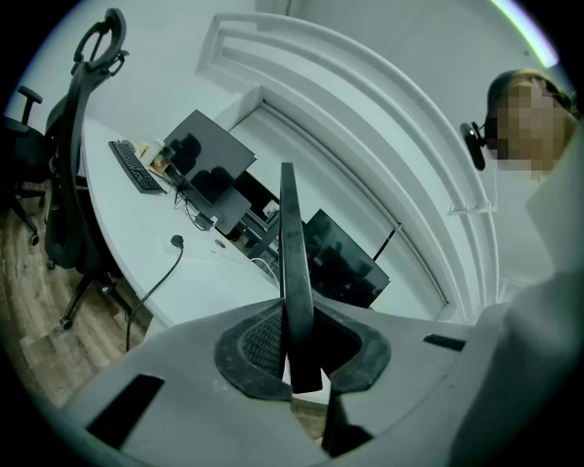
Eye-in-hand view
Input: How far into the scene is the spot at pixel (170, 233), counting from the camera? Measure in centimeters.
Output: 37.6 centimetres
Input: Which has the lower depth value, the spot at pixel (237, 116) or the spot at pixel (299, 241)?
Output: the spot at pixel (299, 241)
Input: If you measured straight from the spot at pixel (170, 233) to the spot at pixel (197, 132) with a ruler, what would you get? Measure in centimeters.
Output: 64.3 centimetres
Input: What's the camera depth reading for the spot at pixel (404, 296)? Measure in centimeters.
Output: 117.3 centimetres
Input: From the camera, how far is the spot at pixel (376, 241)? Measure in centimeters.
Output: 112.4 centimetres
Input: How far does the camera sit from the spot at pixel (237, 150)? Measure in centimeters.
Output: 63.3 centimetres
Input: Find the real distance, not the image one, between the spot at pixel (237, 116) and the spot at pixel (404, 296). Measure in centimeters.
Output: 239.3 centimetres
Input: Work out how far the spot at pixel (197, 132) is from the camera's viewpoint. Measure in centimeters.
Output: 60.0 centimetres
